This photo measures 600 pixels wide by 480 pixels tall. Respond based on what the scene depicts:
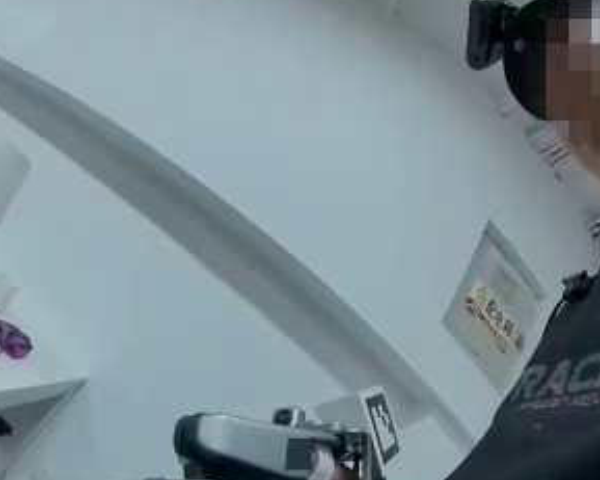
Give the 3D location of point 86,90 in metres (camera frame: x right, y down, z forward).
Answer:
(-0.717, -0.613, 0.989)

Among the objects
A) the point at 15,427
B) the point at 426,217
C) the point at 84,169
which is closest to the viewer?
the point at 15,427

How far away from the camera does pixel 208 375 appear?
904mm

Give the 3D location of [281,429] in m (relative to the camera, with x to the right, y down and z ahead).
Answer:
(-0.004, 0.114, 0.176)

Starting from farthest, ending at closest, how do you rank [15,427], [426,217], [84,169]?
[426,217] > [84,169] > [15,427]

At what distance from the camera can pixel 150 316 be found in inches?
35.71

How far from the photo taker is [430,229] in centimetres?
122.9

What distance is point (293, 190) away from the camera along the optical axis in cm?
109.0

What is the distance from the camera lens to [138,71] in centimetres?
109.2

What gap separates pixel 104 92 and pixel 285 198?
0.760m

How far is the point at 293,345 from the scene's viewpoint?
3.426ft

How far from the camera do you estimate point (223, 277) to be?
41.12 inches

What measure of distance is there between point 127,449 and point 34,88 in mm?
1526

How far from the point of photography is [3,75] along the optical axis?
41.33 inches

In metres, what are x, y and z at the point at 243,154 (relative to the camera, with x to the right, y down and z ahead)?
(-0.173, -0.286, 1.080)

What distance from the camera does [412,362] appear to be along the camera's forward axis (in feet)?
3.405

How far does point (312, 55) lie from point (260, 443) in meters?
1.521

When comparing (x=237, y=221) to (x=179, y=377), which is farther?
(x=237, y=221)

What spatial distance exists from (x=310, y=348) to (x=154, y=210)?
72.2 cm

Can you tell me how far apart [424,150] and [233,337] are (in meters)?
1.034

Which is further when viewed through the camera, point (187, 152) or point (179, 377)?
point (187, 152)

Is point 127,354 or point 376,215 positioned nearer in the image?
point 127,354

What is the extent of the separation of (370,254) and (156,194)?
29.84 inches
